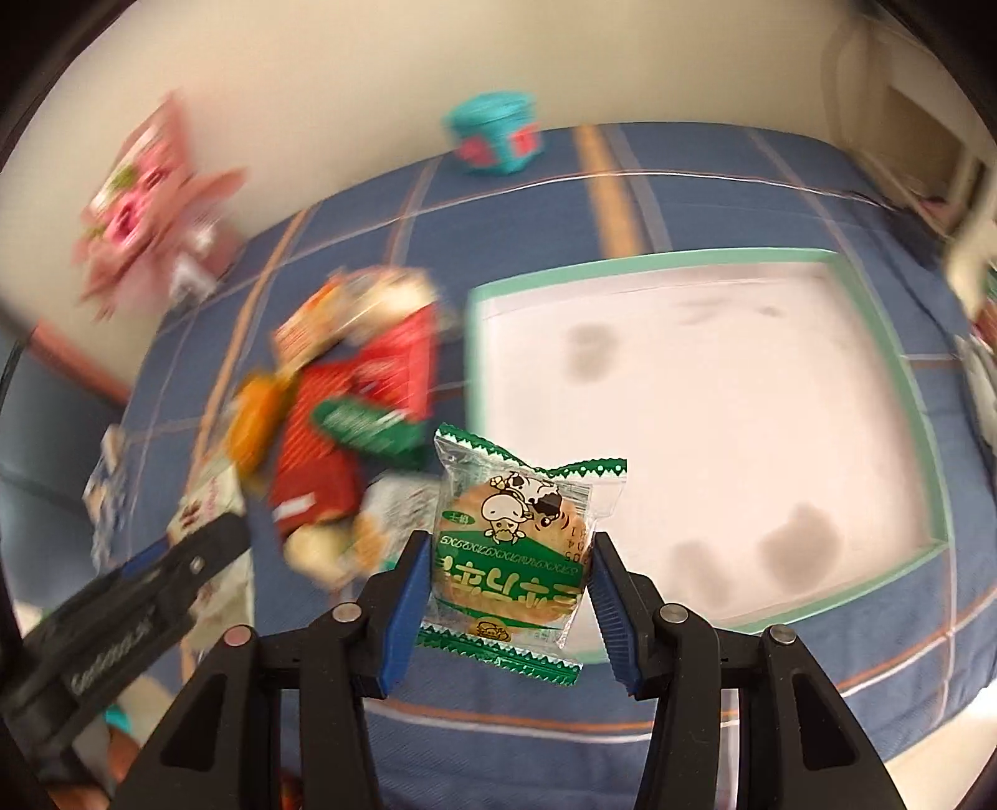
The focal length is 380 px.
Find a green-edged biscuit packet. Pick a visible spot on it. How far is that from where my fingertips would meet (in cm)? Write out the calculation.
Where the fingertips would meet: at (508, 544), depth ≈ 12.9 cm
Green-edged biscuit packet: at (514, 524), depth ≈ 10.4 cm
Forward = object depth - fingertip depth = 10.4 - 12.9 = -2.5 cm
Right of the fingertips ≈ 0.2 cm
Down from the fingertips ≈ -1.3 cm
Total distance = √(forward² + right² + down²) = √((-2.5)² + 0.2² + (-1.3)²) = 2.8 cm
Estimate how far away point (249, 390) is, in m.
0.263
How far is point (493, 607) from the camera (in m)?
0.101
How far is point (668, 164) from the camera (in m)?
0.297
